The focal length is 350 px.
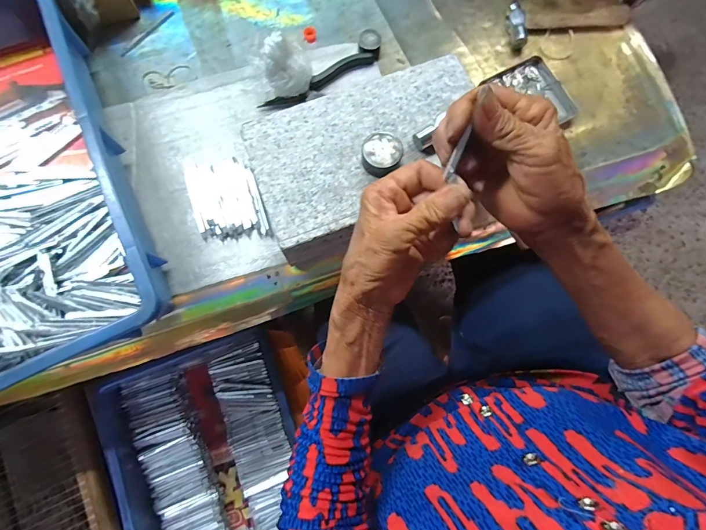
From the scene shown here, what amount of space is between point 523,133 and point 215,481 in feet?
2.244

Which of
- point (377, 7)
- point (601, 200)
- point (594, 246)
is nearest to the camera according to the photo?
point (594, 246)

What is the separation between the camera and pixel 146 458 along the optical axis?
1.892 ft

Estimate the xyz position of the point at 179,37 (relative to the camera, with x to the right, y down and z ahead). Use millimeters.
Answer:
(-235, -309, 472)

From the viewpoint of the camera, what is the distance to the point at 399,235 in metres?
0.219

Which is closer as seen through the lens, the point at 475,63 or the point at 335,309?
the point at 335,309

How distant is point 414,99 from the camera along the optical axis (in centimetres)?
36.0

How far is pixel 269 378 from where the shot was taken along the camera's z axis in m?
0.584

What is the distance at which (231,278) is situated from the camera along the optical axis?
0.398 m

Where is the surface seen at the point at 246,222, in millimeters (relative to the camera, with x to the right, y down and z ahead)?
(-125, -49, 408)

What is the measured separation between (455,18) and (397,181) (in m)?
0.382

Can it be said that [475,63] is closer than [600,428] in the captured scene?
No

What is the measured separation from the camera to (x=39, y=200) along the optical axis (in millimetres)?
400

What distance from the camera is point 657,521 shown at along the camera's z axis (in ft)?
0.601

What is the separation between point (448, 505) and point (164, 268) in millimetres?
358

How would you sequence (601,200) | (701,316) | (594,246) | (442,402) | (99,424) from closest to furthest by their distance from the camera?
(594,246) < (442,402) < (601,200) < (99,424) < (701,316)

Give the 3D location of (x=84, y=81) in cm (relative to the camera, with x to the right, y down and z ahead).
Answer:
(-30.0, -20.5, 38.8)

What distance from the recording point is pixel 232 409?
1.883 feet

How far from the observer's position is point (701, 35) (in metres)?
1.146

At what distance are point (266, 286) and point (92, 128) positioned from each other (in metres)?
0.238

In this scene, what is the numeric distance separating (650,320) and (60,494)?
119.4 centimetres

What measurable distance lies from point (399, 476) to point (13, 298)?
42.0cm

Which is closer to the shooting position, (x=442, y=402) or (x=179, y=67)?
(x=442, y=402)
